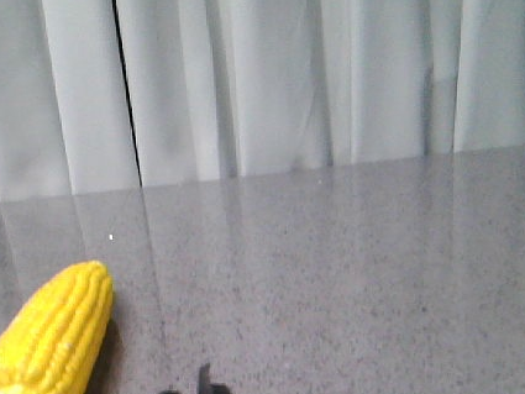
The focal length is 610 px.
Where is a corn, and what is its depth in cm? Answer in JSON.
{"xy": [31, 382], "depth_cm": 27.9}
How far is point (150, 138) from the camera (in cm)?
76.3
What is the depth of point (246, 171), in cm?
77.5
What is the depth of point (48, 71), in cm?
74.4
